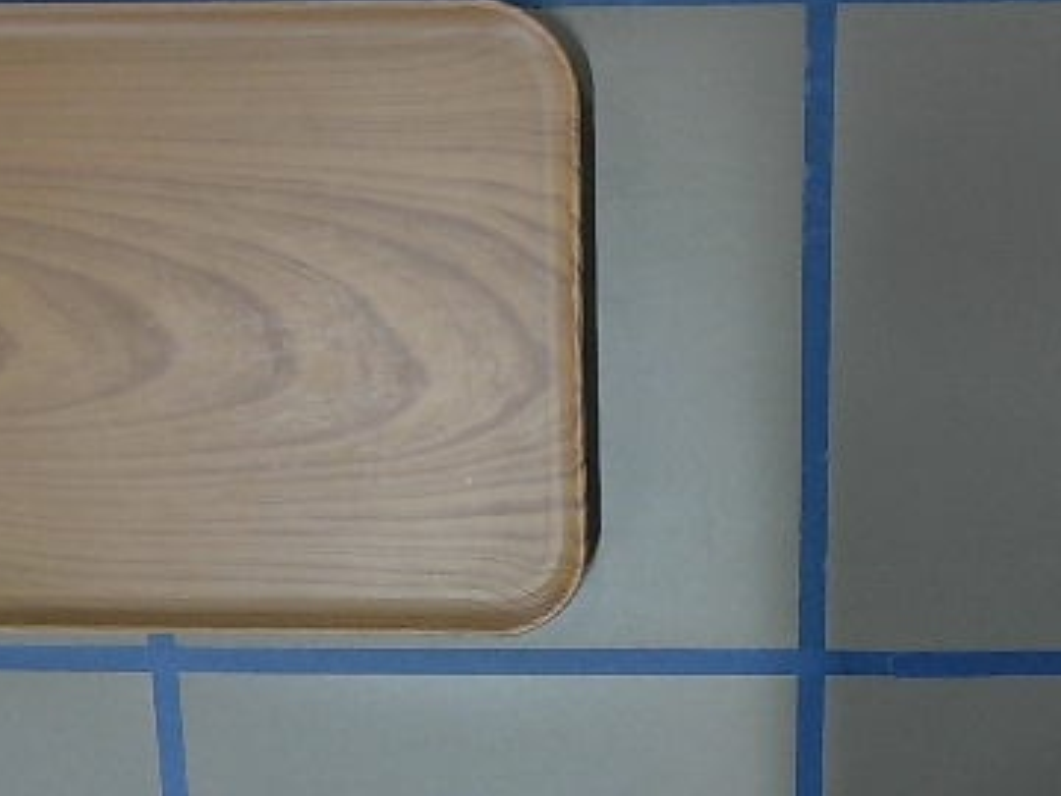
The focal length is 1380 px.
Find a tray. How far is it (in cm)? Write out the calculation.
Location: (139, 313)
Endpoints: (153, 4), (153, 623)
Span in pixels = 623 - 4 = 619 px
True span ~ 22.2 cm
Depth = focal length * true span / span in pixels = 1380 * 22.2 / 619 = 49.5 cm
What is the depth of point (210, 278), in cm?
48.2
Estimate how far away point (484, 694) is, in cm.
51.0
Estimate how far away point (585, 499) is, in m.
0.487
